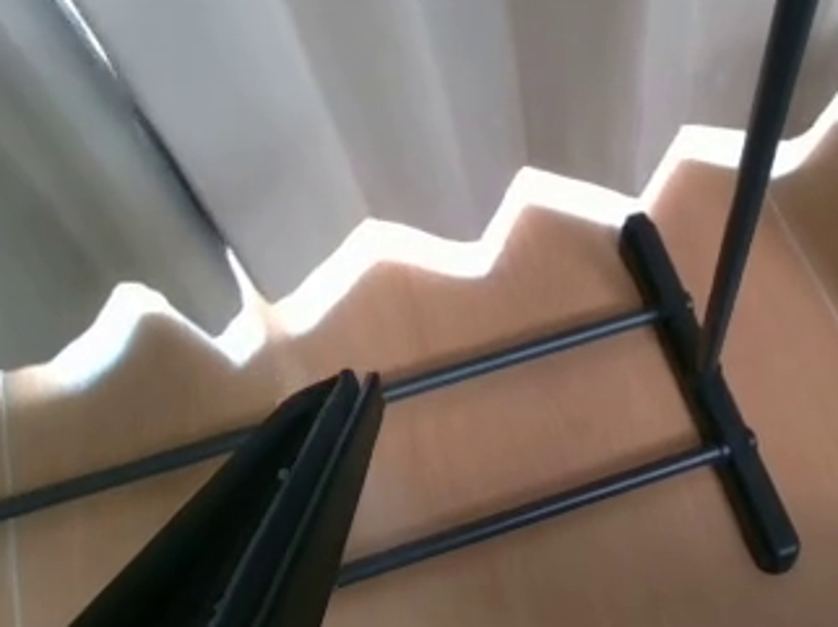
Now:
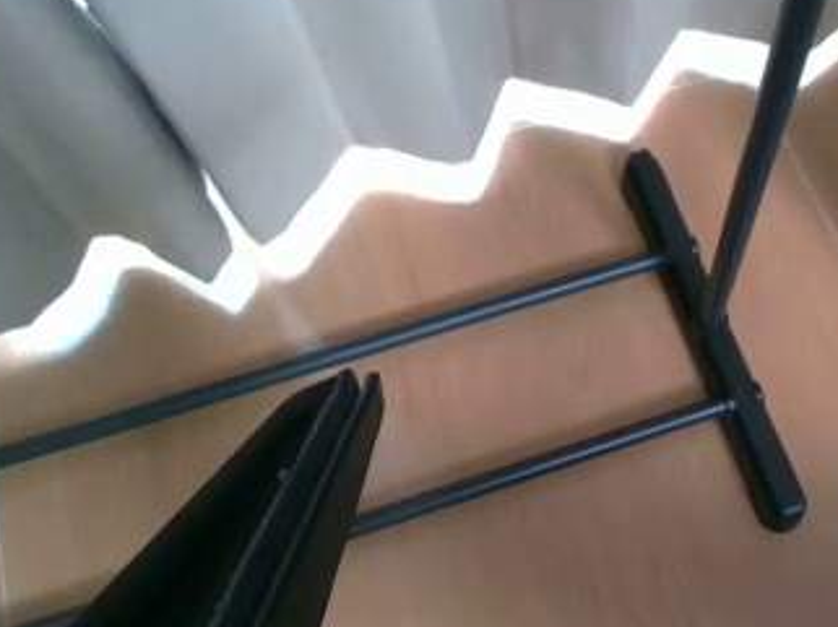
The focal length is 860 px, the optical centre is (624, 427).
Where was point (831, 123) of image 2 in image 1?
[818, 194]
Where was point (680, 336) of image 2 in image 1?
[676, 388]
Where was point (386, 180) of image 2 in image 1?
[398, 252]
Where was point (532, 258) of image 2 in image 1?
[534, 315]
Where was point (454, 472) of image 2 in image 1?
[458, 517]
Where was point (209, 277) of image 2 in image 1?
[219, 329]
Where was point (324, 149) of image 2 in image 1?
[338, 219]
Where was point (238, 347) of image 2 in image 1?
[248, 399]
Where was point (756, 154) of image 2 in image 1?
[741, 210]
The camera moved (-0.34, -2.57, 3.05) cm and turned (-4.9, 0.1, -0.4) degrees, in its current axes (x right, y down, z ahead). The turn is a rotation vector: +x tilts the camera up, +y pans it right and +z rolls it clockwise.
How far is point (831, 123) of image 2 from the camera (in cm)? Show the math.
Match in image 1: (818, 194)
Lens distortion: small
With the camera's turn undone = (818, 194) rotated by (4.9, -0.1, 0.4) degrees = (824, 115)
Parallax in y = 115 - 123 = -8 px, too small to triangulate
Depth by eye ~ 94.3 cm
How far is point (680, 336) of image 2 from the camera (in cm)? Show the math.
Match in image 1: (676, 388)
Lens distortion: small
With the camera's turn undone = (676, 388) rotated by (4.9, -0.1, 0.4) degrees = (675, 314)
Parallax in y = 314 - 336 = -22 px
Pixels from centre = 314 - 427 = -113 px
Depth = (focal length * move down - pixels from centre * move ahead) / parallax = (860 * (-2.57) - (-113) * 3.05) / (-22) = (-2210.2 - (-344.65)) / (-22) = -1865.55 / (-22) = 84.8 cm
